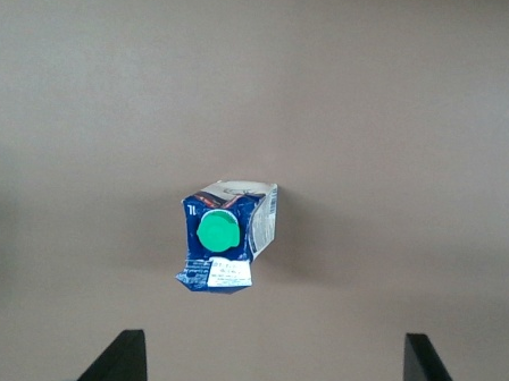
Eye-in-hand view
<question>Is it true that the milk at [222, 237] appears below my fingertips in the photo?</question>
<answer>no</answer>
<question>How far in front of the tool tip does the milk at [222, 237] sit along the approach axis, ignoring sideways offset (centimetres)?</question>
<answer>18.4</answer>
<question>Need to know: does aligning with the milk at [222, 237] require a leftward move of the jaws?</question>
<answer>yes</answer>
